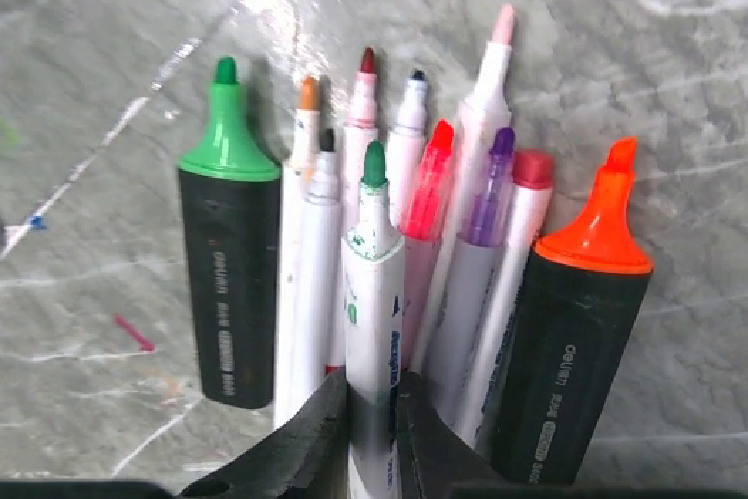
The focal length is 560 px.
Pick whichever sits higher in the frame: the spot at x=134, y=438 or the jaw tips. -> the jaw tips
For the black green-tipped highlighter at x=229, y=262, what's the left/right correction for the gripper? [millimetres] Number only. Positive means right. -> -38
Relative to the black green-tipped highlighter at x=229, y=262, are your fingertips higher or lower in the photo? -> lower
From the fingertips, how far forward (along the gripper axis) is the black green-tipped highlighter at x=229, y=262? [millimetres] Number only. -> 23
